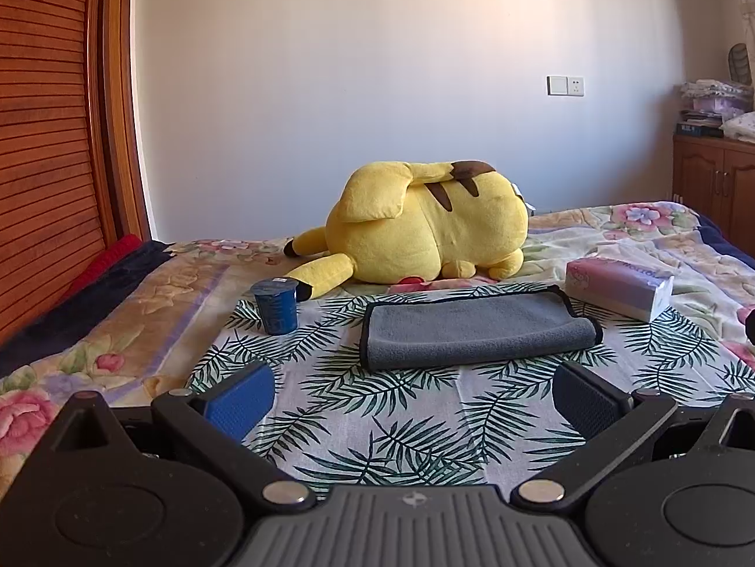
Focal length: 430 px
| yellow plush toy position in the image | (424, 226) |
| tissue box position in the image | (619, 287) |
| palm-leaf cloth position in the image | (413, 421) |
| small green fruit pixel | Not in view |
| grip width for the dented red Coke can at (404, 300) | No dented red Coke can visible |
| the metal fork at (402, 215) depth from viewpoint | Not visible |
